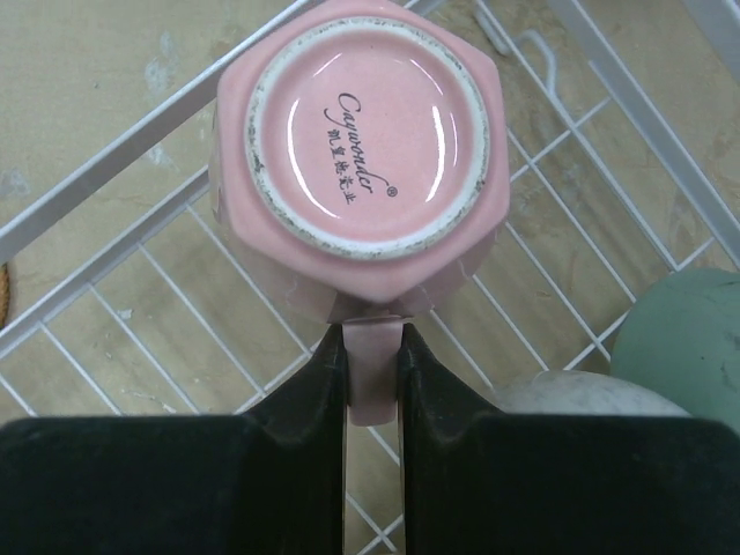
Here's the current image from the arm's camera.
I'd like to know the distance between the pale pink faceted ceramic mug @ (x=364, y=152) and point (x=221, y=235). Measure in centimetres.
My estimate is 16.7 cm.
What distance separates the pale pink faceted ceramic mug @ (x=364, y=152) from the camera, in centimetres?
The pale pink faceted ceramic mug @ (x=364, y=152) sits about 9.0 cm away.
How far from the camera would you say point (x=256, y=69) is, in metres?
Point (x=256, y=69) sits about 0.088 m away.
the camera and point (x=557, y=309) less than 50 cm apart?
Yes.
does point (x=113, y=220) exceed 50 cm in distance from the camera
No.
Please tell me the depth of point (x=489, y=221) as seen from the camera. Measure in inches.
It's roughly 3.7 in from the lens.
